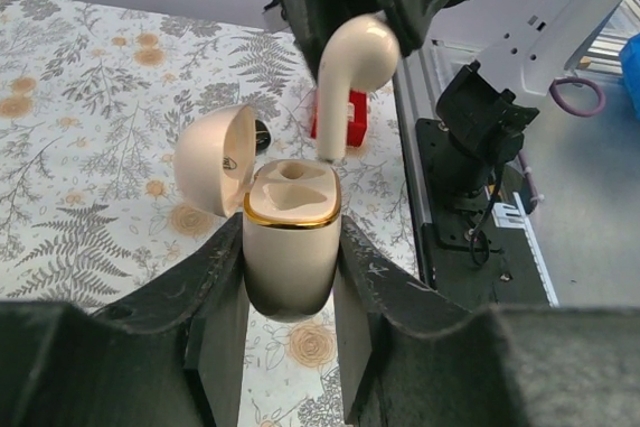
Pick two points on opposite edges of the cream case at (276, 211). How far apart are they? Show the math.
Real size ≈ 4.9 cm
Opposite edges: (212, 112), (328, 292)
Size in pixels = √((328 - 212)² + (292 - 112)²) = 214 px
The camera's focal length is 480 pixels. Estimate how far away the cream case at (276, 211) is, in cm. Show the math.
Depth = focal length × real size / size in pixels = 480 × 4.9 / 214 = 11.0 cm
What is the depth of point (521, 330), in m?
0.033
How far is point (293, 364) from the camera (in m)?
0.407
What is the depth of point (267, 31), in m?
0.745
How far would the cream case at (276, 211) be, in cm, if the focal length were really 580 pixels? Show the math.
Depth = focal length × real size / size in pixels = 580 × 4.9 / 214 = 13.3 cm
